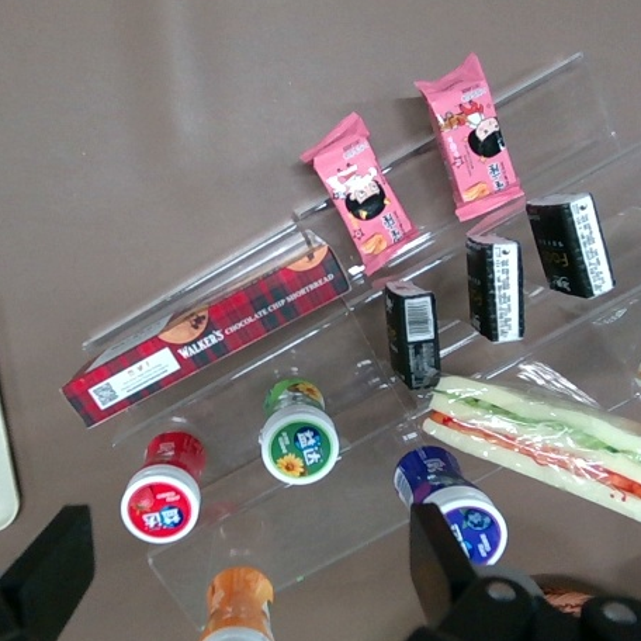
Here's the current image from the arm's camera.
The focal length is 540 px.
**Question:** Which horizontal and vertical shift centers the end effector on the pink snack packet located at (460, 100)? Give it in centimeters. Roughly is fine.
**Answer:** right: 15 centimeters, then up: 20 centimeters

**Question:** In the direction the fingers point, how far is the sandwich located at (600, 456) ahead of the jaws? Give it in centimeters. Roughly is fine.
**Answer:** 16 centimeters

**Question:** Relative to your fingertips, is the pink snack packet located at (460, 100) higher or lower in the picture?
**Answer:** higher

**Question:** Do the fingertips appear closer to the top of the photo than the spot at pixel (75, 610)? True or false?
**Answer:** true

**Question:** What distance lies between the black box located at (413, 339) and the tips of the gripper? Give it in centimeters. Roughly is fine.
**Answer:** 26 centimeters

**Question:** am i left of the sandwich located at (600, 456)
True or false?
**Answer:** true

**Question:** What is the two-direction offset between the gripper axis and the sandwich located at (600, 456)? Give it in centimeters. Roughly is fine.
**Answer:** right: 19 centimeters, then down: 5 centimeters

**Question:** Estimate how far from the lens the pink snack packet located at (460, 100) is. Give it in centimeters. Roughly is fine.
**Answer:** 43 centimeters

